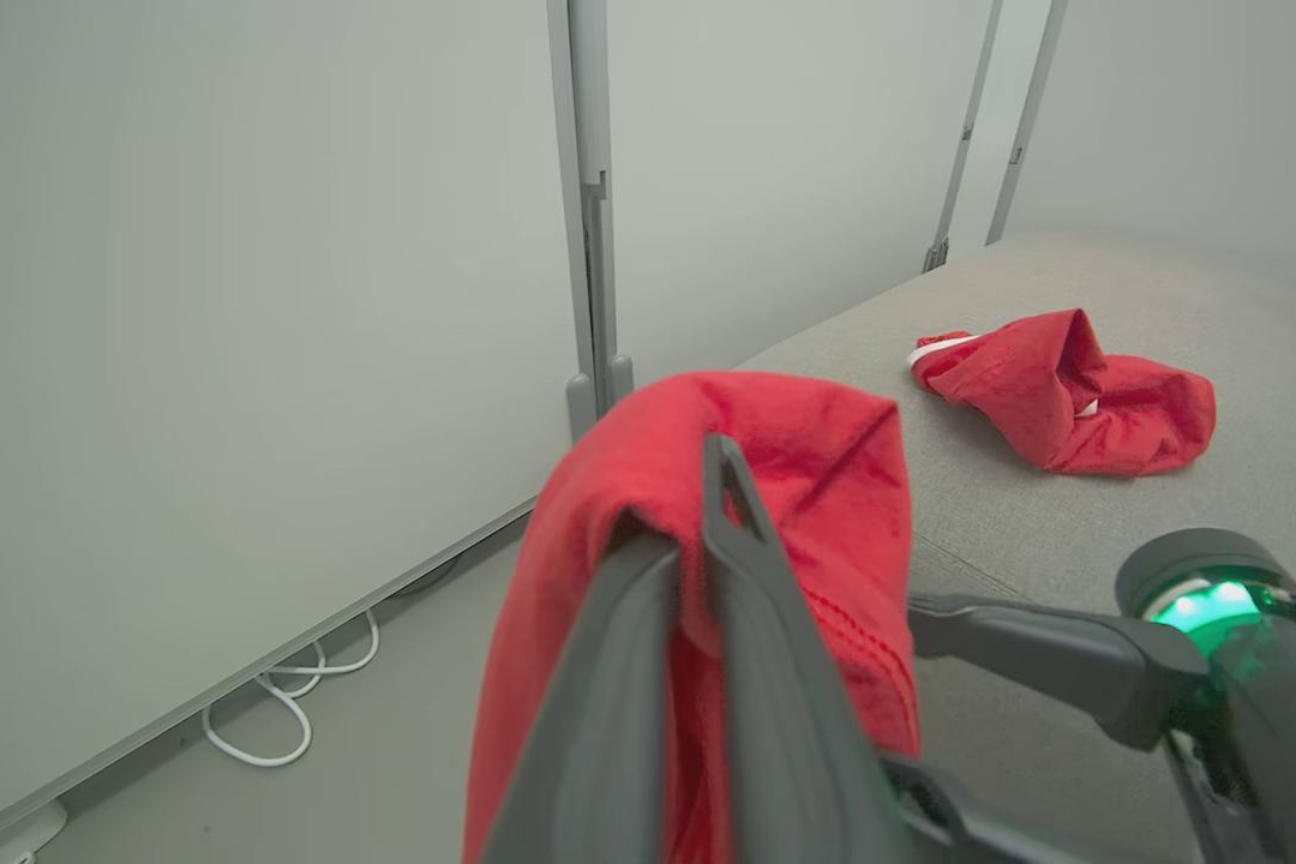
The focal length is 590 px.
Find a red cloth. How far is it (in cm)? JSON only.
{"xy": [1030, 370], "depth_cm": 42.3}
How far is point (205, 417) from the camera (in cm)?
50.0
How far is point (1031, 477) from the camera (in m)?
0.457
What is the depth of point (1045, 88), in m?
1.237
